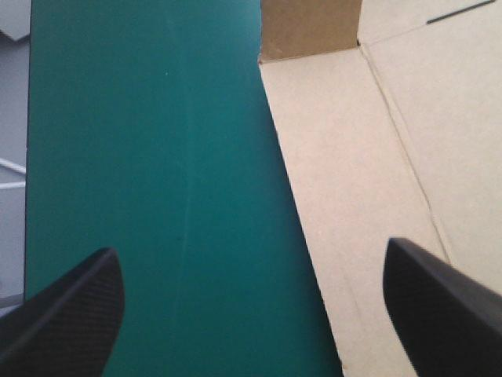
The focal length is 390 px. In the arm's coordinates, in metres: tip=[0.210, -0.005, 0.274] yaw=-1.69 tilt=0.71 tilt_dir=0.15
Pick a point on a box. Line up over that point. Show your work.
Box: at (376, 173)
Where the gripper would land: (310, 286)
Offset right in the picture ~ 0.062 m
Offset up in the picture ~ 0.088 m
Picture right, in the arm's axes = (cos(yaw), sin(yaw)) = (cos(-1.69), sin(-1.69)) = (-0.119, -0.993)
Picture up, in the arm's axes = (-sin(yaw), cos(yaw)) = (0.993, -0.119)
Move = offset right * picture right + offset up * picture up = 0.062 * (-0.119, -0.993) + 0.088 * (0.993, -0.119) = (0.080, -0.072) m
Target = tip + move = (0.210, -0.005) + (0.080, -0.072) = (0.290, -0.077) m
Length of the move = sqrt(0.080**2 + (-0.072)**2) = 0.108 m
Already lined up (within 0.02 m)? 0.108 >= 0.02, so no
